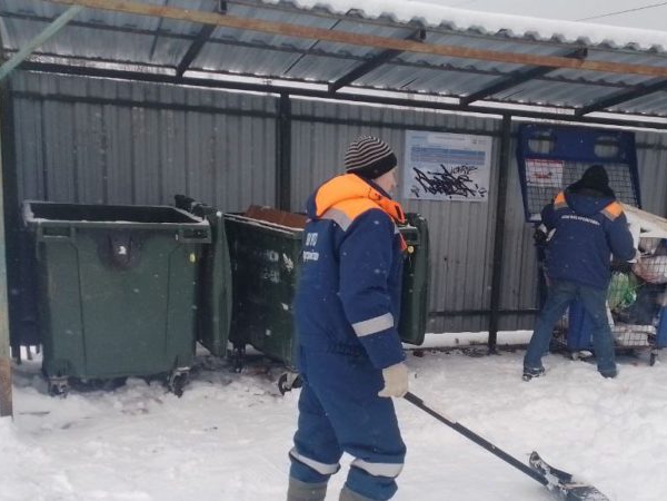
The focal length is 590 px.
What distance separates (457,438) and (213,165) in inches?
119

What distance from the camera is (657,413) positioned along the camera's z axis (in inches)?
153

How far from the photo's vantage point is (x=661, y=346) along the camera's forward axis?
17.5ft

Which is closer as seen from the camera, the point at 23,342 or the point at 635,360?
the point at 23,342

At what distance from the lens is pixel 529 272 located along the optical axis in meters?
6.15

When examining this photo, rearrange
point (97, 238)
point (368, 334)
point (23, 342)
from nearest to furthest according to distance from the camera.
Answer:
1. point (368, 334)
2. point (97, 238)
3. point (23, 342)

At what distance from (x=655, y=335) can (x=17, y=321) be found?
17.6 feet

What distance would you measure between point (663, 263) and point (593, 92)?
1.70 m

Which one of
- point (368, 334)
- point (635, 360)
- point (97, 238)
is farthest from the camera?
point (635, 360)

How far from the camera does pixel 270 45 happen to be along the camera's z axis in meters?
4.48

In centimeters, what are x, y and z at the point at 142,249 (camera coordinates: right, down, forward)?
(-129, 0, 405)

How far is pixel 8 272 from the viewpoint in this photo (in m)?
4.59

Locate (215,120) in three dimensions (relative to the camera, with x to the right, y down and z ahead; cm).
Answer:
(-103, -112, 517)

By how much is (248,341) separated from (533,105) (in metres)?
3.77

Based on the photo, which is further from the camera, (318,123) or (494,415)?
(318,123)

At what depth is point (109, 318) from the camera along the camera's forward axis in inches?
158

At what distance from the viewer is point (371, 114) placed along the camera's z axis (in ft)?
18.2

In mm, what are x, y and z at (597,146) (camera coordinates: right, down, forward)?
(2714, -1068, 6059)

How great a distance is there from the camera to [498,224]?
5.81m

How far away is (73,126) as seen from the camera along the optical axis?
4790mm

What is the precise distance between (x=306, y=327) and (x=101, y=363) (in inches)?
85.7

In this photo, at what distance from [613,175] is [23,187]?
18.1 ft

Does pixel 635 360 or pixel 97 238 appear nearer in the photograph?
pixel 97 238
